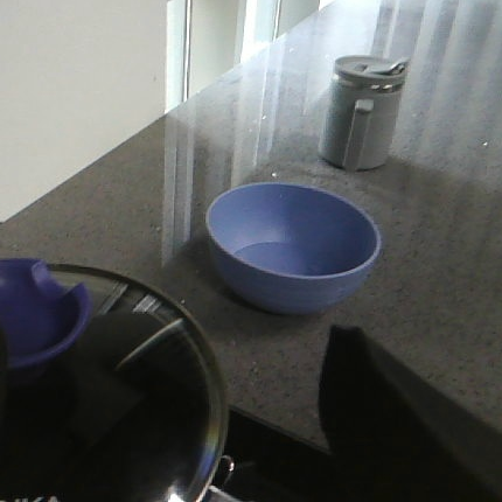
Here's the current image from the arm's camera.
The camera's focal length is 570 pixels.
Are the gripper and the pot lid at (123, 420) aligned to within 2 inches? No.
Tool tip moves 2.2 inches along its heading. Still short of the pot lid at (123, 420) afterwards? Yes.
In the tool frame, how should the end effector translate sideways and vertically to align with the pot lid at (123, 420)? 0.6 inches left / 3.6 inches down.
